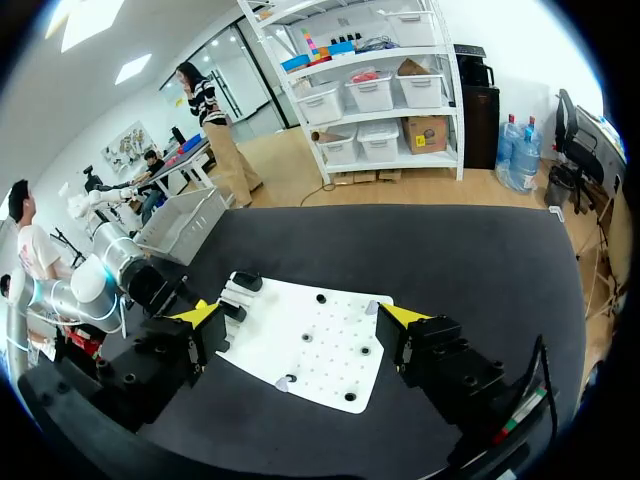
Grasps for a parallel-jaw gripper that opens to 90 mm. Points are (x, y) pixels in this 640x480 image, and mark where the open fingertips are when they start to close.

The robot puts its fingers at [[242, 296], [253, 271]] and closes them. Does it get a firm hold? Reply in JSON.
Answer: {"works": true}

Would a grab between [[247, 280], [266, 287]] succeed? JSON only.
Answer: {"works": false, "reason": "finger_hits_object"}

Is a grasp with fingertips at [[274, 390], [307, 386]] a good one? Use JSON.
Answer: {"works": true}

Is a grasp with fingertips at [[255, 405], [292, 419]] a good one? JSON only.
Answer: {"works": false, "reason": "misses"}

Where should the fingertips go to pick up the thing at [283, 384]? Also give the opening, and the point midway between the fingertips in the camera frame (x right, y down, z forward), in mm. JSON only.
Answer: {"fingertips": [[271, 383], [310, 388]], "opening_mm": 56, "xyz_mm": [-22, 194, 215]}

